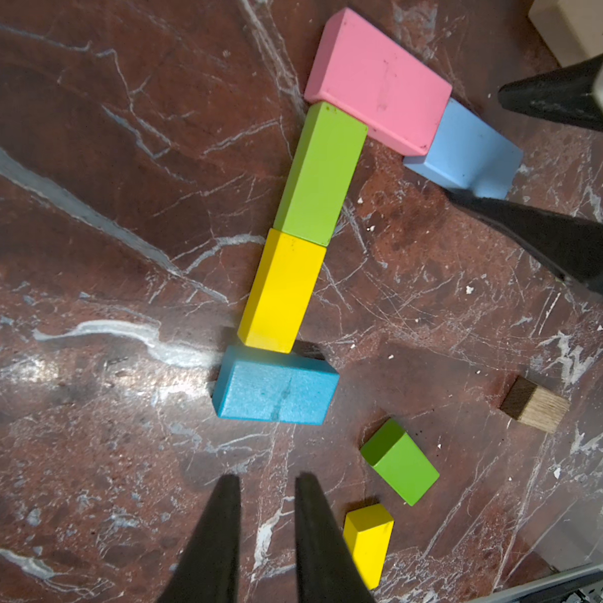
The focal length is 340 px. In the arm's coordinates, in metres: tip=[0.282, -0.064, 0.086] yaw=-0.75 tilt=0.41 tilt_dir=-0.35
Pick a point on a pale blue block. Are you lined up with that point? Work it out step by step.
Pale blue block: pixel (473, 160)
Spot straight below the gripper: (208, 364)
Error right in the picture ~ 0.131 m
Error up in the picture ~ 0.088 m
Picture right, in the arm's axes = (cos(yaw), sin(yaw)) = (cos(-0.75), sin(-0.75)) = (0.732, -0.682)
Picture up, in the arm's axes = (-sin(yaw), cos(yaw)) = (0.682, 0.732)
Move = error right * picture right + error up * picture up = 0.131 * (0.732, -0.682) + 0.088 * (0.682, 0.732) = (0.156, -0.025) m
New position = tip + move = (0.282, -0.064) + (0.156, -0.025) = (0.438, -0.089) m
Distance to move = sqrt(0.156**2 + (-0.025)**2) = 0.158 m
Lined up (within 0.02 m)? 0.158 >= 0.02, so no
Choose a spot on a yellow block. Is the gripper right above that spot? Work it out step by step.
Yellow block: pixel (292, 258)
Spot straight below the gripper: (208, 364)
Error right in the picture ~ 0.036 m
Error up in the picture ~ 0.049 m
Picture right, in the arm's axes = (cos(yaw), sin(yaw)) = (cos(-0.75), sin(-0.75)) = (0.732, -0.682)
Picture up, in the arm's axes = (-sin(yaw), cos(yaw)) = (0.682, 0.732)
Move = error right * picture right + error up * picture up = 0.036 * (0.732, -0.682) + 0.049 * (0.682, 0.732) = (0.060, 0.011) m
New position = tip + move = (0.282, -0.064) + (0.060, 0.011) = (0.342, -0.053) m
Distance to move = sqrt(0.060**2 + 0.011**2) = 0.061 m
Lined up (within 0.02 m)? 0.061 >= 0.02, so no
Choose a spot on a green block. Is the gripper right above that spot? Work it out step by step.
Green block: pixel (332, 134)
Spot straight below the gripper: (208, 364)
Error right in the picture ~ 0.053 m
Error up in the picture ~ 0.096 m
Picture right, in the arm's axes = (cos(yaw), sin(yaw)) = (cos(-0.75), sin(-0.75)) = (0.732, -0.682)
Picture up, in the arm's axes = (-sin(yaw), cos(yaw)) = (0.682, 0.732)
Move = error right * picture right + error up * picture up = 0.053 * (0.732, -0.682) + 0.096 * (0.682, 0.732) = (0.104, 0.034) m
New position = tip + move = (0.282, -0.064) + (0.104, 0.034) = (0.386, -0.030) m
Distance to move = sqrt(0.104**2 + 0.034**2) = 0.109 m
Lined up (within 0.02 m)? 0.109 >= 0.02, so no
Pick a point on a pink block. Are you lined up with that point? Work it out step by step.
Pink block: pixel (369, 78)
Spot straight below the gripper: (208, 364)
Error right in the picture ~ 0.067 m
Error up in the picture ~ 0.116 m
Picture right, in the arm's axes = (cos(yaw), sin(yaw)) = (cos(-0.75), sin(-0.75)) = (0.732, -0.682)
Picture up, in the arm's axes = (-sin(yaw), cos(yaw)) = (0.682, 0.732)
Move = error right * picture right + error up * picture up = 0.067 * (0.732, -0.682) + 0.116 * (0.682, 0.732) = (0.128, 0.039) m
New position = tip + move = (0.282, -0.064) + (0.128, 0.039) = (0.410, -0.025) m
Distance to move = sqrt(0.128**2 + 0.039**2) = 0.134 m
Lined up (within 0.02 m)? 0.134 >= 0.02, so no
